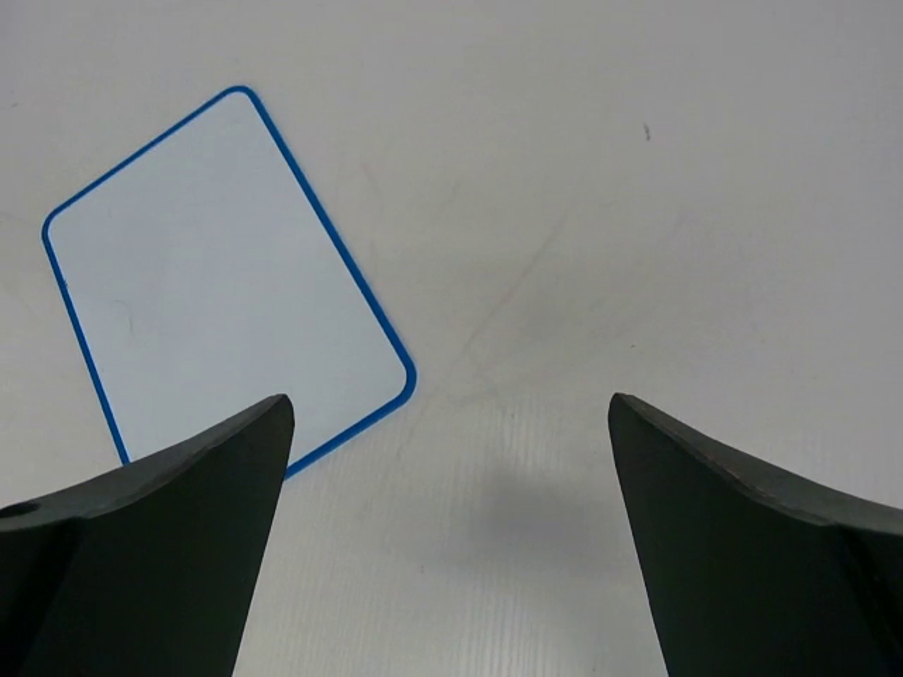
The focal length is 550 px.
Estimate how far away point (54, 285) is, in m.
0.433
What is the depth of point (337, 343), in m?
0.366
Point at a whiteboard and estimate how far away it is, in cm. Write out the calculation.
Pixel: (215, 289)
Endpoints: (93, 379), (338, 235)
Size in the image = √((338 − 93)² + (379 − 235)²) = 284 px
Real size ≈ 21.2 cm
Distance = focal length × real size / size in the image = 550 × 21.2 / 284 = 41.1 cm
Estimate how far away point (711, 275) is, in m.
0.326
